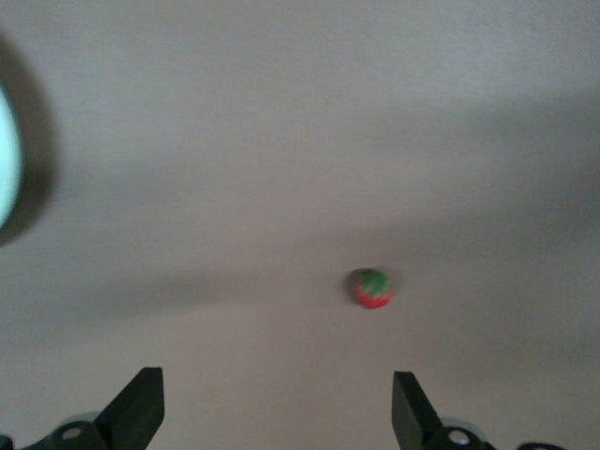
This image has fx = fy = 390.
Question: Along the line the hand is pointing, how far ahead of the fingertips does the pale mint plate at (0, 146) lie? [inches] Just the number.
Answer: 5.1

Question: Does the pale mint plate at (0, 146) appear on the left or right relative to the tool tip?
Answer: left

